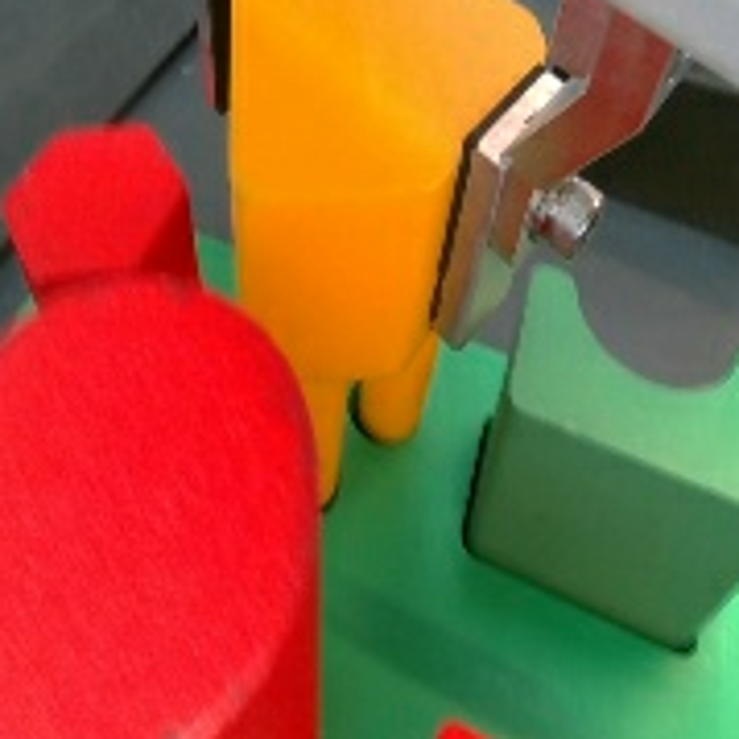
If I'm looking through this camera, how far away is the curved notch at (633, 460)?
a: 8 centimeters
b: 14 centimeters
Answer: b
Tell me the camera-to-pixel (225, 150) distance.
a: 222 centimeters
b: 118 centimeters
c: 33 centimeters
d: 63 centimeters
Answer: c
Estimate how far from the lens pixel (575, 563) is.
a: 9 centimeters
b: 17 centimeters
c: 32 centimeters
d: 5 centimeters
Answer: b
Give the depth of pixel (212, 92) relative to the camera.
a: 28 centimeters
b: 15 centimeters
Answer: b
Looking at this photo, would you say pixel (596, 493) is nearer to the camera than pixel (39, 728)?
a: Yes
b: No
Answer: b
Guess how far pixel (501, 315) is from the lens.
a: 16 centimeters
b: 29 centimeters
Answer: b
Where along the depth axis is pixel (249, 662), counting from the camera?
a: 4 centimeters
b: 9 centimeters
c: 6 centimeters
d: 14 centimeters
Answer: c
